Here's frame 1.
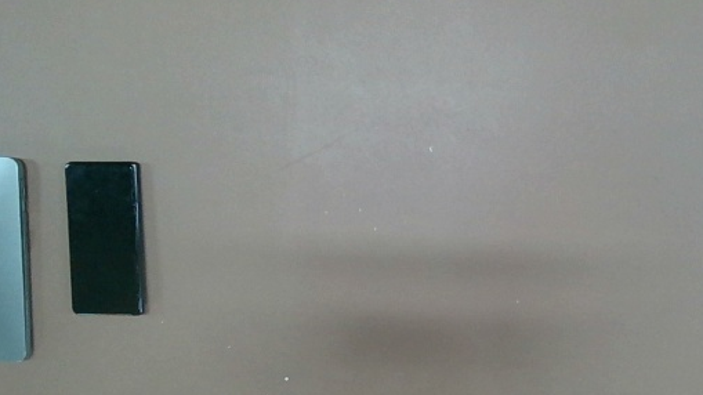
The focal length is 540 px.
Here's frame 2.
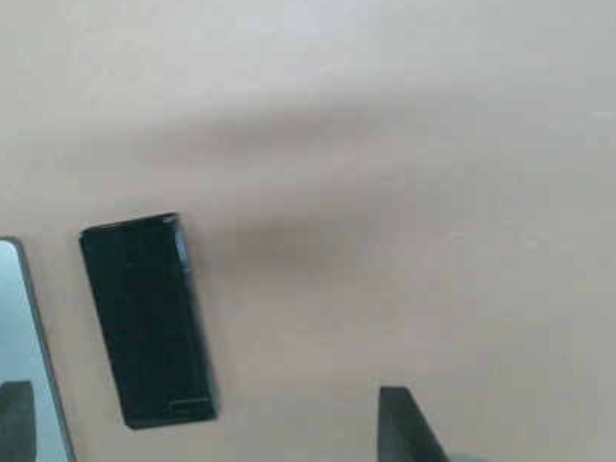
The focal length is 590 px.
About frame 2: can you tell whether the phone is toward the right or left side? left
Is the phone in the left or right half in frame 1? left
